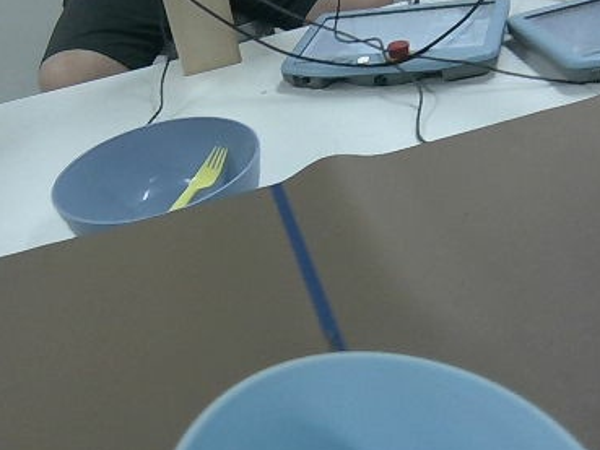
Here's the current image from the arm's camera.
estimated depth of pixel x=556, y=298 - 44.5cm
estimated depth of pixel x=60, y=437 - 42.4cm
estimated depth of pixel x=322, y=78 - 101.2cm
estimated depth of pixel x=317, y=108 - 97.4cm
